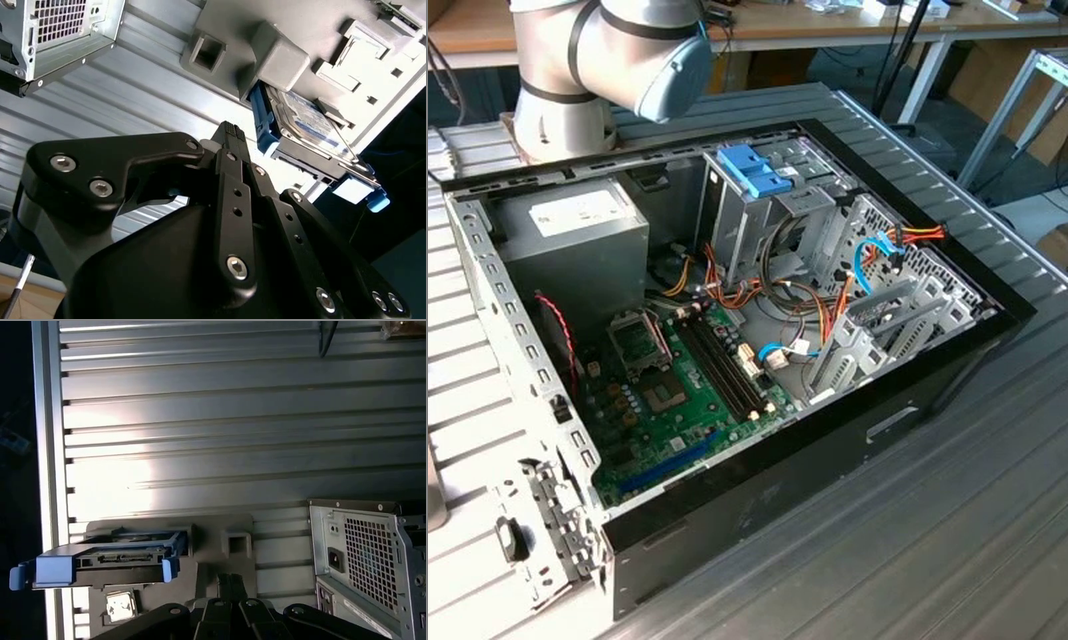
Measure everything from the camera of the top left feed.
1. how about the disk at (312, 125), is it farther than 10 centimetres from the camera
yes
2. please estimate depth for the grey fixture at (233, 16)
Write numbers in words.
twenty-nine centimetres
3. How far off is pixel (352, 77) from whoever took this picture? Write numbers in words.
thirty centimetres
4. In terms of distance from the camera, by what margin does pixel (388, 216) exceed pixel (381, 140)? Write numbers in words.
twenty-nine centimetres
